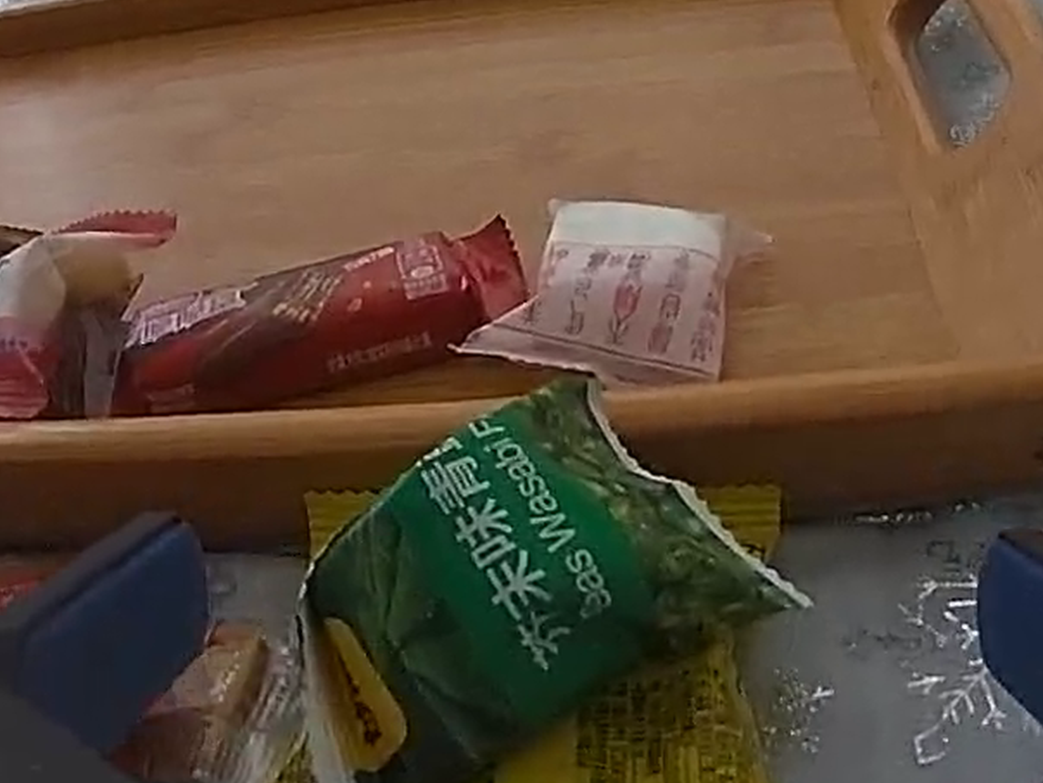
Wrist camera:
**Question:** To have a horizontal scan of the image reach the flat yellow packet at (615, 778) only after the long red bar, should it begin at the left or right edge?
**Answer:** Left

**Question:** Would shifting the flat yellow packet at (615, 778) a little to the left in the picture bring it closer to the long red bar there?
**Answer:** Yes

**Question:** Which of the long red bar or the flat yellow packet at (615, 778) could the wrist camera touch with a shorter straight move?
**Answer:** The flat yellow packet

